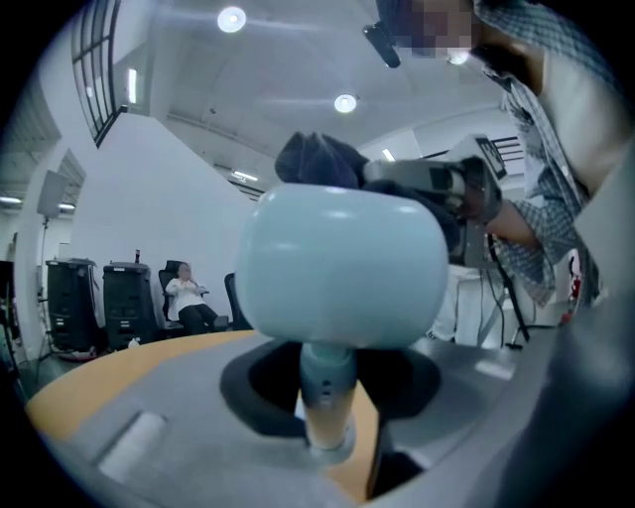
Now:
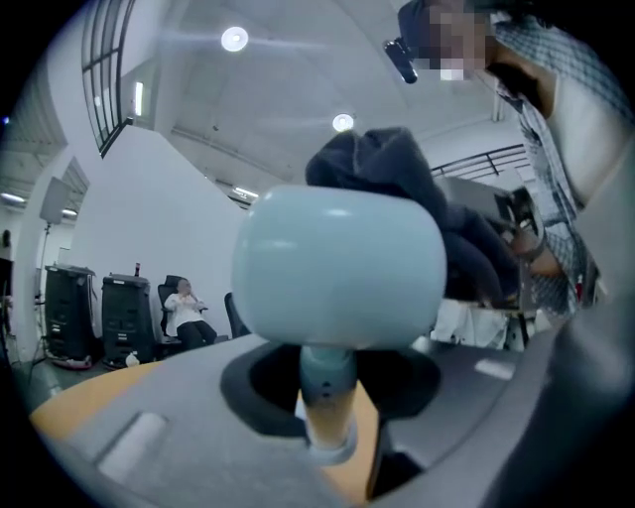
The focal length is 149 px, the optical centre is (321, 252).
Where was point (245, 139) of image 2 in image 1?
[244, 121]
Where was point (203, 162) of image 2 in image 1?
[201, 146]
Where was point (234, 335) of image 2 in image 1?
[234, 318]
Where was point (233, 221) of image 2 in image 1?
[233, 206]
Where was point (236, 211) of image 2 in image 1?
[236, 196]
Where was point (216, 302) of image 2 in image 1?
[217, 285]
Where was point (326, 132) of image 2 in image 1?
[328, 113]
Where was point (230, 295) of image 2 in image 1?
[231, 275]
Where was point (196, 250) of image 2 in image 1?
[196, 234]
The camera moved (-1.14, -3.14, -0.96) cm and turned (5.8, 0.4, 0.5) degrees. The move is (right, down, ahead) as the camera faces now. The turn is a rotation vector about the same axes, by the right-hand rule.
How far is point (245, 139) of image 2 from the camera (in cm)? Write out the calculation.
In image 1: (244, 121)
Lens distortion: too large to triangulate
Estimated depth ≈ 348.0 cm
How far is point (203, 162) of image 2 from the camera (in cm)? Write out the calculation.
In image 1: (201, 146)
Lens distortion: too large to triangulate
Estimated depth ≈ 386.1 cm
